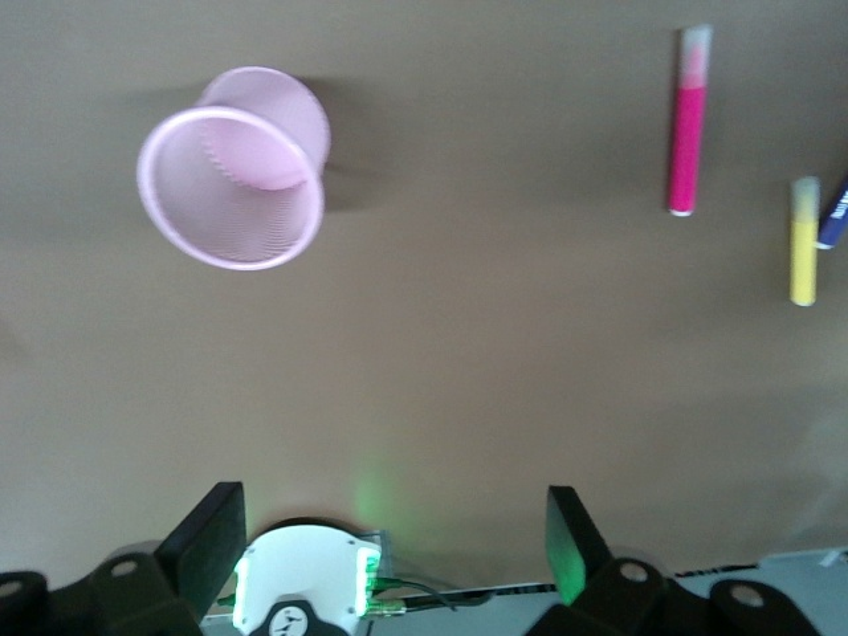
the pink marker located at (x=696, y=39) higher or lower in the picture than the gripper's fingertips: higher
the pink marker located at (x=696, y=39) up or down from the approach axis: up
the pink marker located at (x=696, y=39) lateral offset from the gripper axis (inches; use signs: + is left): -7.1
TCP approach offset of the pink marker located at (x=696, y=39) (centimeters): 17.8
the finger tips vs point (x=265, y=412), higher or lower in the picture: lower
